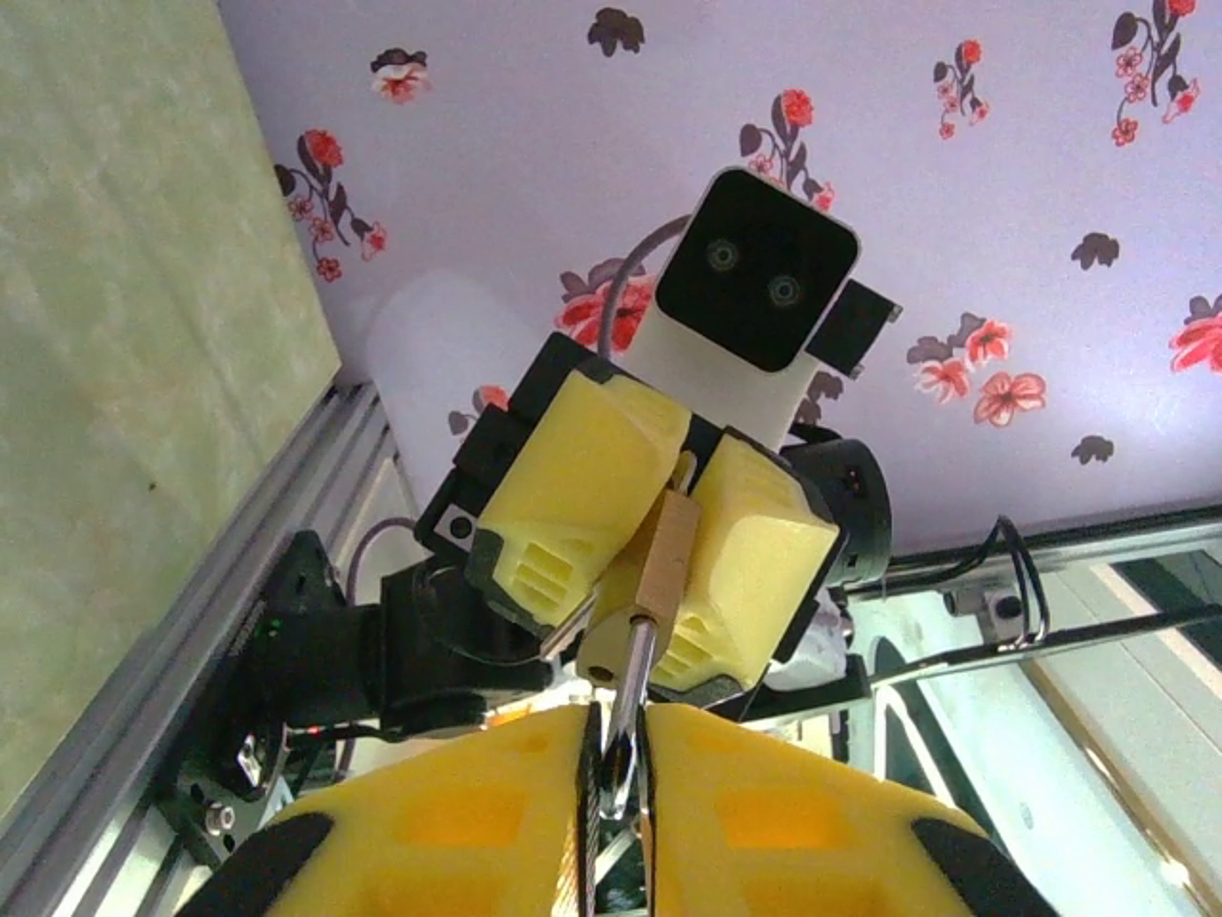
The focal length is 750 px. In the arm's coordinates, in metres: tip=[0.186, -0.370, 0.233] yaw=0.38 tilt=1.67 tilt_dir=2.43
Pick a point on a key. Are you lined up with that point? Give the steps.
Key: pixel (625, 705)
Going straight down, the gripper lands at: (619, 692)
Gap right in the picture ~ 0.001 m
Gap up in the picture ~ 0.000 m
Picture right, in the arm's axes = (cos(yaw), sin(yaw)) = (cos(0.38), sin(0.38)) = (0.929, 0.371)
Picture up, in the arm's axes = (-sin(yaw), cos(yaw)) = (-0.371, 0.929)
Move = gap right * picture right + gap up * picture up = 0.001 * (0.929, 0.371) + 0.000 * (-0.371, 0.929) = (0.001, 0.000) m
Target = tip + move = (0.186, -0.370) + (0.001, 0.000) = (0.187, -0.370) m
Length of the move = sqrt(0.001**2 + 0.000**2) = 0.001 m
Lined up (within 0.02 m)? 0.001 < 0.02, so yes
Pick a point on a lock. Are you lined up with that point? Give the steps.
Lock: pixel (663, 554)
Going straight down, the gripper lands at: (619, 692)
Gap right in the picture ~ -0.013 m (measured parallel to the ground, though from here the point appears right of the landing spot)
Gap up in the picture ~ 0.020 m
Picture right, in the arm's axes = (cos(yaw), sin(yaw)) = (cos(0.38), sin(0.38)) = (0.929, 0.371)
Picture up, in the arm's axes = (-sin(yaw), cos(yaw)) = (-0.371, 0.929)
Move = gap right * picture right + gap up * picture up = -0.013 * (0.929, 0.371) + 0.020 * (-0.371, 0.929) = (-0.019, 0.014) m
Target = tip + move = (0.186, -0.370) + (-0.019, 0.014) = (0.167, -0.356) m
Length of the move = sqrt((-0.019)**2 + 0.014**2) = 0.024 m
Lined up (within 0.02 m)? 0.024 >= 0.02, so no
